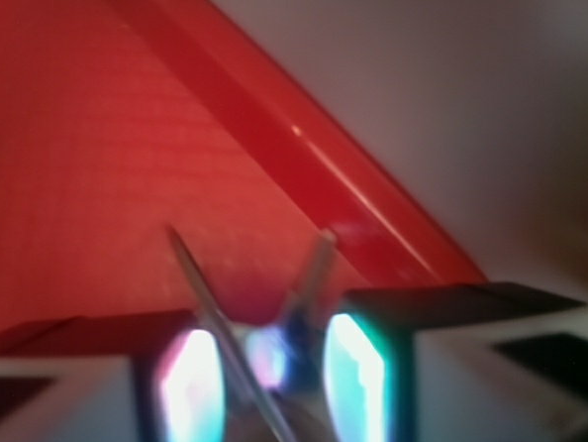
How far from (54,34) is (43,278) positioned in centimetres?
7.9

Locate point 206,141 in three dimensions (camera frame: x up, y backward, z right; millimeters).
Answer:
(24, -97, -26)

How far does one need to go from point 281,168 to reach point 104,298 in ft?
0.20

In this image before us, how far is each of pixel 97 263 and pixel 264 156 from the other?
0.06m

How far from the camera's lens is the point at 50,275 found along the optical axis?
0.08 m

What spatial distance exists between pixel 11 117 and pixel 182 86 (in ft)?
0.18

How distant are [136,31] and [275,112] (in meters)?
0.06

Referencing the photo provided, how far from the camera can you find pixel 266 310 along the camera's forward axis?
0.289 feet

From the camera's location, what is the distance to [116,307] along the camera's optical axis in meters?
0.09

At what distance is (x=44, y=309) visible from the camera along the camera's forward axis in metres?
0.08

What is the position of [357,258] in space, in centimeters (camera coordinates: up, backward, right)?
(-1.0, -9.3, 1.8)

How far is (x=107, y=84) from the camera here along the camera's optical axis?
9.6 cm

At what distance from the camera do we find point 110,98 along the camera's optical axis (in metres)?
0.10

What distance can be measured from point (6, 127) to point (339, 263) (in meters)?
0.11

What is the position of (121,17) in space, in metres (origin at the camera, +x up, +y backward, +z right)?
(0.067, -0.099, -0.057)

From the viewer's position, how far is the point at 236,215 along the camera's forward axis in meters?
0.09

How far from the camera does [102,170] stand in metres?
0.09

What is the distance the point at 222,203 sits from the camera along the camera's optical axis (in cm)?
9.4
